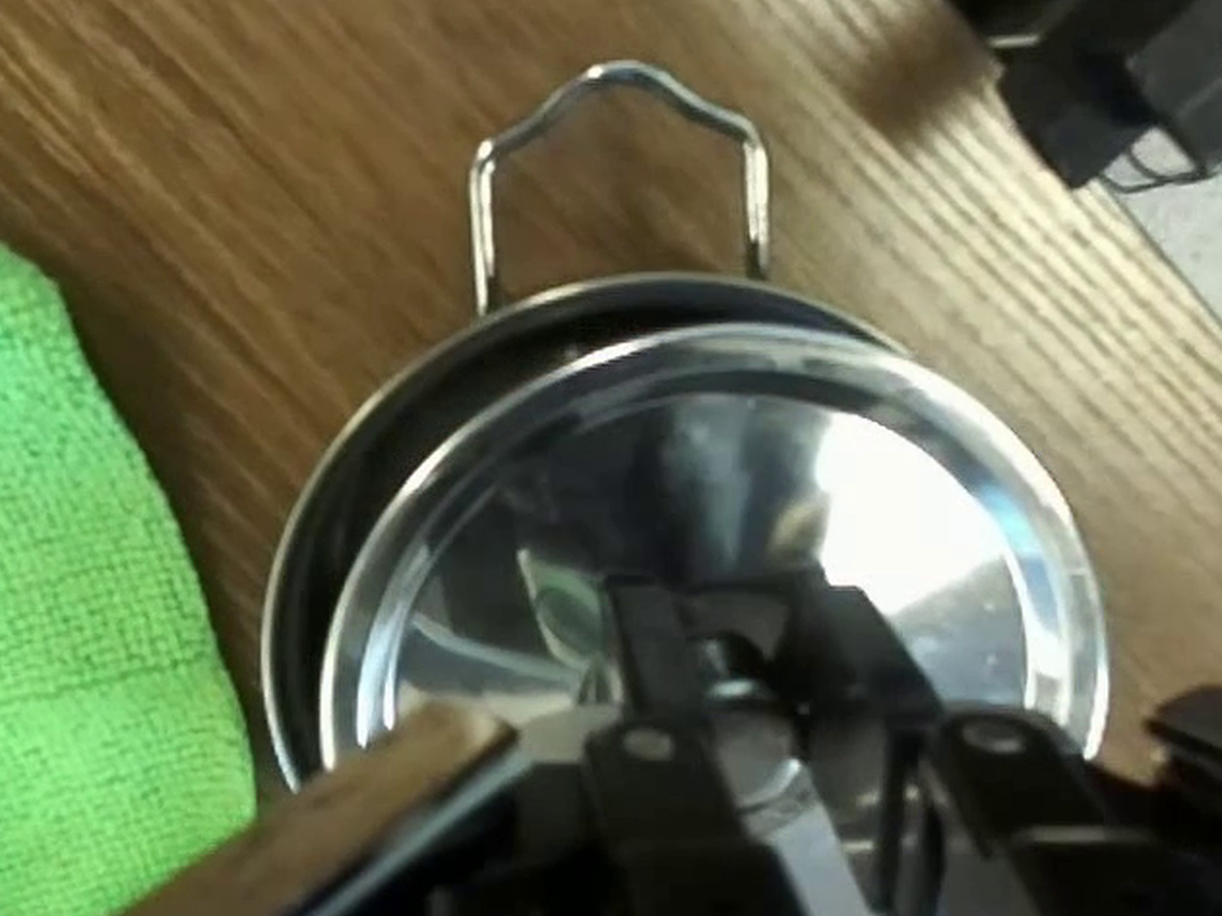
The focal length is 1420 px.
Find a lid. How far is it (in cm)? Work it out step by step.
Location: (725, 454)
Edge pixels: (363, 546), (1078, 535)
Span in pixels = sqrt((1078 - 363)^2 + (546 - 535)^2) = 715 px
True span: about 8.8 cm
Depth = focal length * true span / span in pixels = 1420 * 8.8 / 715 = 17.5 cm
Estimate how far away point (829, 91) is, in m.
0.20
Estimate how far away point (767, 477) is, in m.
0.17
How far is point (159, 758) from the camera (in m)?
0.21
